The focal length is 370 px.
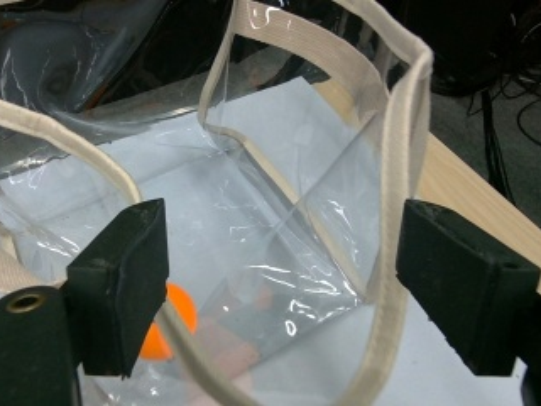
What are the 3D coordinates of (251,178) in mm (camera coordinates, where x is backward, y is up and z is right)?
(-365, 24, -20)

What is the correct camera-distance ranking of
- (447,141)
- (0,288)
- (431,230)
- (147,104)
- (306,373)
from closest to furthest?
(431,230) → (0,288) → (306,373) → (147,104) → (447,141)

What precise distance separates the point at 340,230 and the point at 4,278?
0.253 meters

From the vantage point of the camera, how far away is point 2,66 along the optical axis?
20.1cm

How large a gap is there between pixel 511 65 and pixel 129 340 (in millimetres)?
1788

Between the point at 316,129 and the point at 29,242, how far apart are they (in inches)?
11.93

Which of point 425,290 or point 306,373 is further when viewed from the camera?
point 306,373

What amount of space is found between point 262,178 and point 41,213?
209 mm

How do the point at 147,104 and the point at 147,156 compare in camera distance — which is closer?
the point at 147,104

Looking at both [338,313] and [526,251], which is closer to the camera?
[338,313]

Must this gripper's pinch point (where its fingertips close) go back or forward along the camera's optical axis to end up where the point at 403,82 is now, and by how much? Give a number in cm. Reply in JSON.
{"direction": "forward", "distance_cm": 2.9}

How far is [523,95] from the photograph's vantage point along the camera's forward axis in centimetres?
147.9

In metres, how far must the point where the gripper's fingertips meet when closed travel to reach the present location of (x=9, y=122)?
0.122

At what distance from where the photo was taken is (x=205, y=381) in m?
0.098

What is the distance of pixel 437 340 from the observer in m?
0.286

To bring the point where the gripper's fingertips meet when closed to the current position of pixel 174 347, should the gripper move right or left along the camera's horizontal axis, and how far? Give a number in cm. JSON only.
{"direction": "left", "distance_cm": 3.0}

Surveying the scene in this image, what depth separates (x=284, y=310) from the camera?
0.293 metres

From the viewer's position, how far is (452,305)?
80 mm

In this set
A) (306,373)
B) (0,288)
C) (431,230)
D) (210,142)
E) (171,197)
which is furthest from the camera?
(210,142)

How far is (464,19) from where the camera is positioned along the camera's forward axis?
4.329ft

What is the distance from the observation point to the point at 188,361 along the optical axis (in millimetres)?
99

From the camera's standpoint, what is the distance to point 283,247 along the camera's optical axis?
32.4cm

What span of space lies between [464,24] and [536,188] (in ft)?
2.041

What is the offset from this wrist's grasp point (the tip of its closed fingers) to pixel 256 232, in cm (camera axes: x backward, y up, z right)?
(-21.8, -2.0, -1.7)

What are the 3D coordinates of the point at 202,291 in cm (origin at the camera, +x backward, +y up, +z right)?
(-29.6, -7.2, -5.6)

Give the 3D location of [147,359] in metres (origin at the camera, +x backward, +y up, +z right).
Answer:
(-0.264, -0.114, -0.090)

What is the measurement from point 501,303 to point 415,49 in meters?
0.117
